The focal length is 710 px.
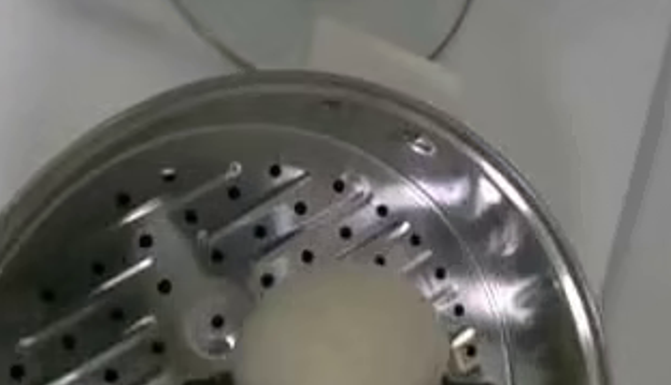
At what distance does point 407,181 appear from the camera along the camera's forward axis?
14.97 inches

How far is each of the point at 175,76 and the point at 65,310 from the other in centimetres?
22.9

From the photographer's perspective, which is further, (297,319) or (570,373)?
(570,373)

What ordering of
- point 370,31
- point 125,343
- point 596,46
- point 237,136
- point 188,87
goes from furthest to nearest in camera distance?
point 596,46 → point 370,31 → point 237,136 → point 125,343 → point 188,87

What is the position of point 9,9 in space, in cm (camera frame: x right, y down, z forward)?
(-21.7, -12.1, 46.2)

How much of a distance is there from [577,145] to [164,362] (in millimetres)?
429

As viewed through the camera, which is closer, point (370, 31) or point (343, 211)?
point (343, 211)

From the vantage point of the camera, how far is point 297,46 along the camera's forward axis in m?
0.532

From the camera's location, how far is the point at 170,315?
12.97 inches

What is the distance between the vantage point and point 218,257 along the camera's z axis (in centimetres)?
34.4

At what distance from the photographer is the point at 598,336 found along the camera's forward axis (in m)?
0.328

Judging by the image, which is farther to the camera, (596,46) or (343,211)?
(596,46)

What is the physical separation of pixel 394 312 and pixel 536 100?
425mm

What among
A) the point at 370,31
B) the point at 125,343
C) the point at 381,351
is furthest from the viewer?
the point at 370,31

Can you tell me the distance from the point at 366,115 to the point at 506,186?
0.072m

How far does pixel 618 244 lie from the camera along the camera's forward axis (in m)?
0.621

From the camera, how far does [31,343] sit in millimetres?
303

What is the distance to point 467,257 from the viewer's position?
14.87 inches

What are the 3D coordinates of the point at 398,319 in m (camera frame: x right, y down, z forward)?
(0.020, 0.041, 0.228)

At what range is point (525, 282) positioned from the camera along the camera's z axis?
13.68 inches

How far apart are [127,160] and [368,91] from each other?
11.9cm

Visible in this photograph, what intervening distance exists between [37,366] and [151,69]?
0.813 ft

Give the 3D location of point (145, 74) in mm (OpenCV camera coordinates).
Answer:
(-133, -82, 488)
